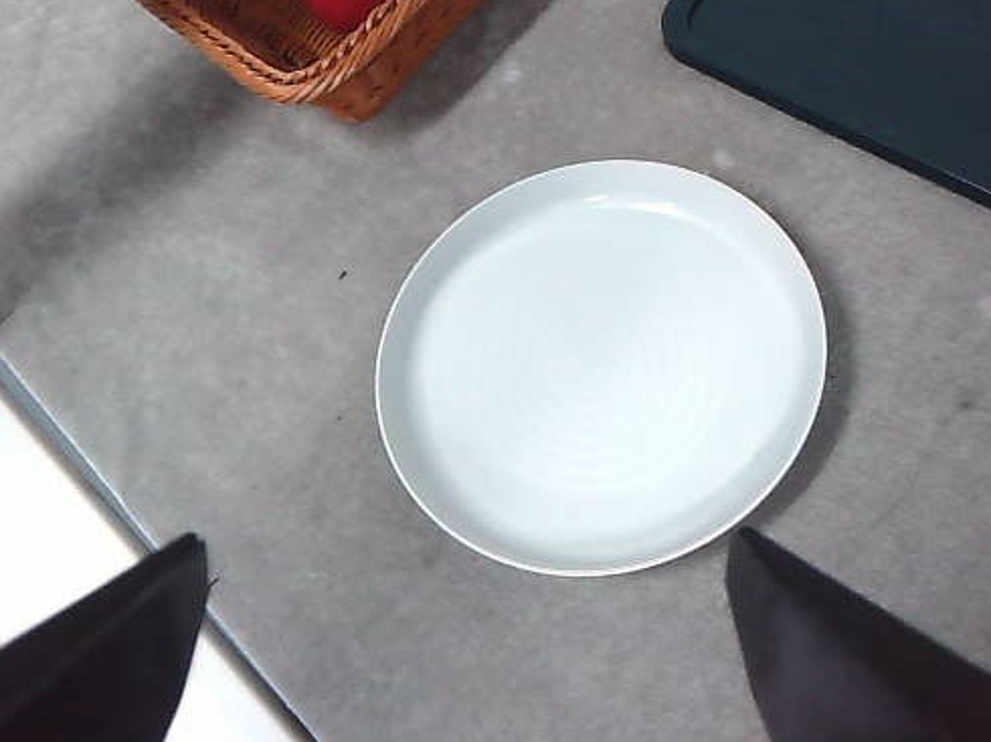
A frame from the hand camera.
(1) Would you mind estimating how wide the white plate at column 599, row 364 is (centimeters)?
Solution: Roughly 18.5 centimeters.
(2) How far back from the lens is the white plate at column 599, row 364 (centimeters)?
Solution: Approximately 38.4 centimeters.
